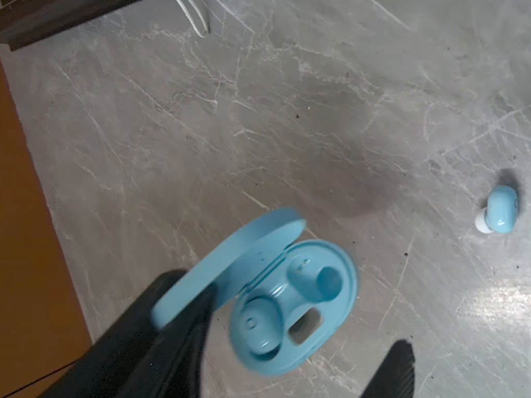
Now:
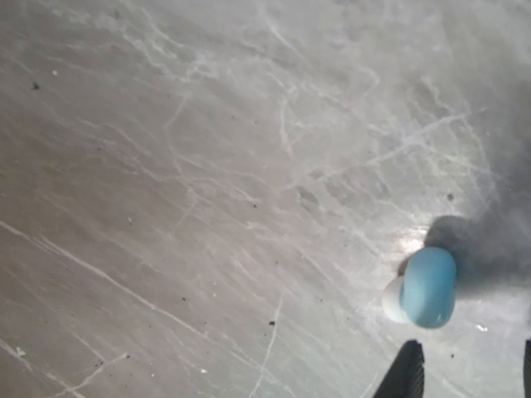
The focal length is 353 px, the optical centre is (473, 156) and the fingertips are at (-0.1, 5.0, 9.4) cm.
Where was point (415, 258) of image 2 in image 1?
[495, 193]
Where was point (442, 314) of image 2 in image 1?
[507, 225]
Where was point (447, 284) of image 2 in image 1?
[510, 206]
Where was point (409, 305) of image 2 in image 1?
[488, 222]
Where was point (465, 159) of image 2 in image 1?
[522, 134]
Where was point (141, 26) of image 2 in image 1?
[358, 80]
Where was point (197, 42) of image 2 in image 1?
[385, 85]
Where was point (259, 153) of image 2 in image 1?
[410, 142]
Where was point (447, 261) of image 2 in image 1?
[513, 194]
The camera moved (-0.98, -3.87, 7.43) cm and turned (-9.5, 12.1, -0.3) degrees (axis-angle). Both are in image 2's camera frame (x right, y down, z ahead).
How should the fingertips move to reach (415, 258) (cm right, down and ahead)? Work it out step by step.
Match in image 1: (495, 193)
Lens distortion: small
With the camera's turn undone = (495, 193) rotated by (9.5, -12.1, 0.3) degrees = (420, 134)
Shift in y = 134 - 258 = -124 px
Pixels from centre = 134 - 156 = -22 px
Depth = (focal length * move down - pixels from centre * move ahead) / shift = (353 * (-3.87) - (-22) * 7.43) / (-124) = (-1366.11 - (-163.46)) / (-124) = -1202.65 / (-124) = 9.7 cm
Right of the camera: about -1.6 cm
Down from the camera: about 2.6 cm
Offset = (right, down, depth) - fingertips = (-1.6, 2.6, 9.7) - (-0.1, 5.0, 9.4) = (-1.5, -2.4, 0.3) cm
Would the fingertips close on that exact spot? no
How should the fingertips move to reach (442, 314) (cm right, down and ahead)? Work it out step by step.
Match in image 1: (507, 225)
Lens distortion: small
With the camera's turn undone = (507, 225) rotated by (9.5, -12.1, 0.3) degrees = (432, 165)
Shift in y = 165 - 314 = -149 px
Pixels from centre = 165 - 156 = 9 px
Depth = (focal length * move down - pixels from centre * move ahead) / shift = (353 * (-3.87) - 9 * 7.43) / (-149) = (-1366.11 - 66.87) / (-149) = -1432.98 / (-149) = 9.6 cm
Right of the camera: about -0.8 cm
Down from the camera: about 4.1 cm
Offset = (right, down, depth) - fingertips = (-0.8, 4.1, 9.6) - (-0.1, 5.0, 9.4) = (-0.7, -0.9, 0.2) cm
Would the fingertips close on that exact spot? maybe
